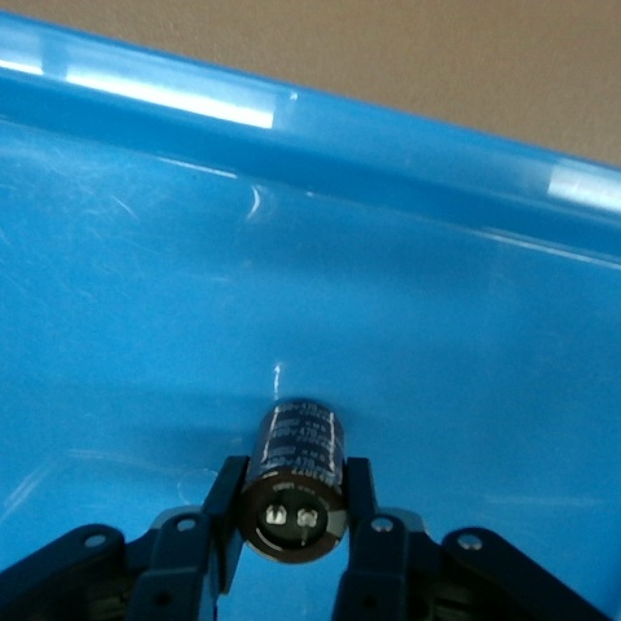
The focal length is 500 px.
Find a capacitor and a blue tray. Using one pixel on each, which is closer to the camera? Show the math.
Capacitor: pixel (293, 510), depth ≈ 13.4 cm
Blue tray: pixel (163, 245), depth ≈ 15.5 cm
Comparison: 13.4 < 15.5
Answer: capacitor
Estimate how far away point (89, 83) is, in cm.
12.0
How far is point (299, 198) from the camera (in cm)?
15.3
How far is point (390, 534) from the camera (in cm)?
11.4
